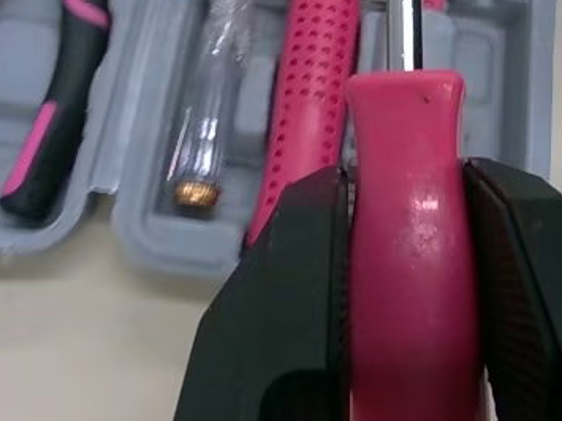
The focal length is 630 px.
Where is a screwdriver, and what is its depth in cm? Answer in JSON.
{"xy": [208, 117], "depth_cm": 18.2}
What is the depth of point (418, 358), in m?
0.079
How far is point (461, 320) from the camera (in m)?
0.081
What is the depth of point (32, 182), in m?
0.166
